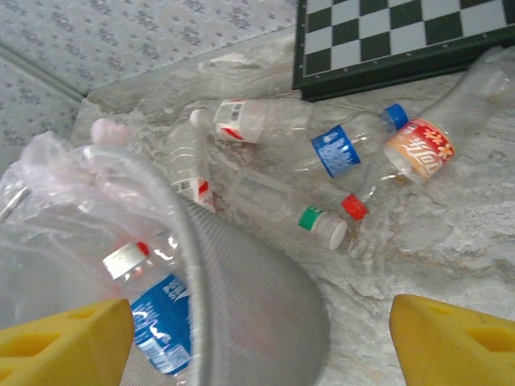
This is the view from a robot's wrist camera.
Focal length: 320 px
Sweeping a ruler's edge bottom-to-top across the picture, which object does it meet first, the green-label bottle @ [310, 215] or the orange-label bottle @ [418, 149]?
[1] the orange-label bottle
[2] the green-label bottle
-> 2
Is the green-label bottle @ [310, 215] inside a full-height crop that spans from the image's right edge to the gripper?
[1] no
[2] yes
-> 2
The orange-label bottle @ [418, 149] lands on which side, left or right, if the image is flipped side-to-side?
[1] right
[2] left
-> 2
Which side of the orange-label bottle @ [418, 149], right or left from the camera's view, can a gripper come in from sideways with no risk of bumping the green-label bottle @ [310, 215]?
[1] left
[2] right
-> 2
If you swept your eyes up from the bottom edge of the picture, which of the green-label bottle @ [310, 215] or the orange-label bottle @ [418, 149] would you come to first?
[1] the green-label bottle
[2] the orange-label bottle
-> 1
